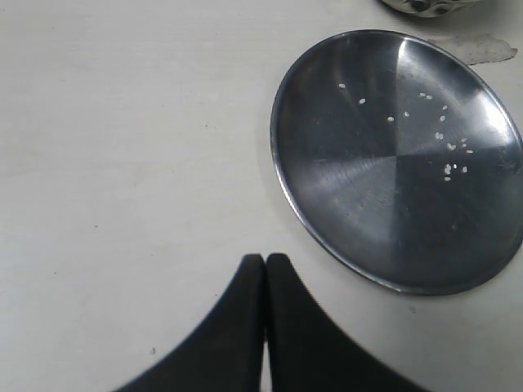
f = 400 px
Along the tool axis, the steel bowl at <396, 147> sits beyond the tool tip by 194 mm.
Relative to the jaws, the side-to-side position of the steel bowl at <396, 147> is 102 mm right.
